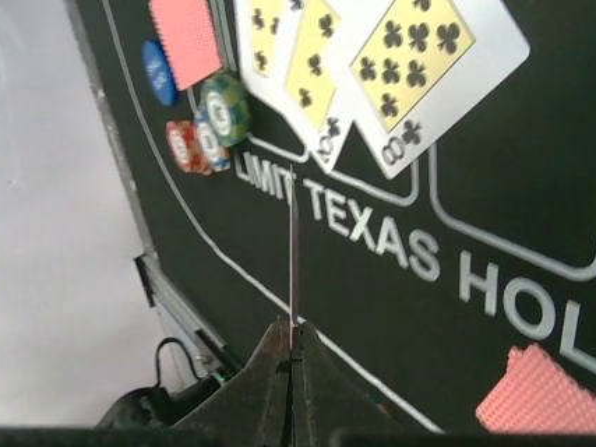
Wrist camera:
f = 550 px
In this image, the depth of the surface at x=447, y=31 is roughly 181 mm.
How much farther the surface at x=239, y=306 is than the surface at x=296, y=105 from the camera: 215 mm.
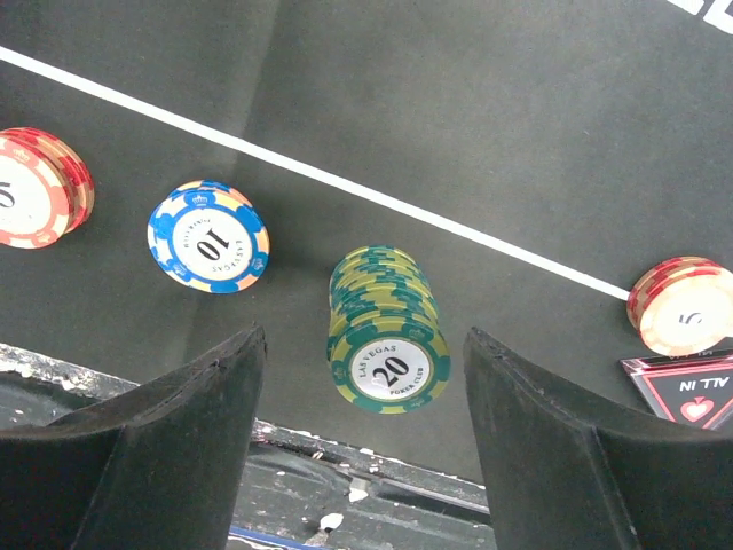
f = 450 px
In this image, the depth of the surface at x=369, y=85 is roughly 152 mm.
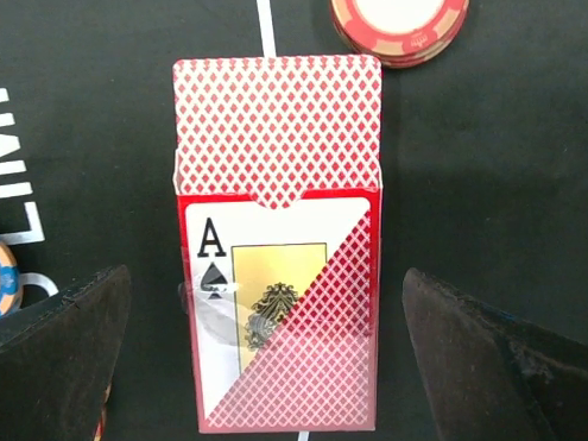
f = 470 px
In this image, the depth of the surface at x=239, y=260 is roughly 153 mm.
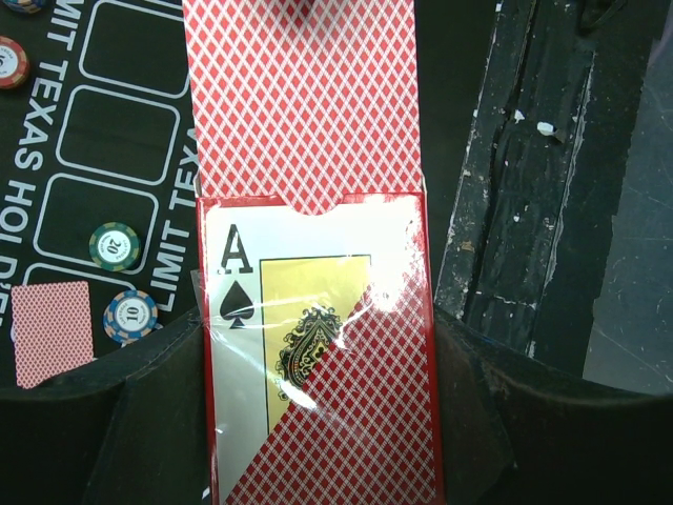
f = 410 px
In this image, the depth of the surface at x=80, y=89 is roughly 352 mm.
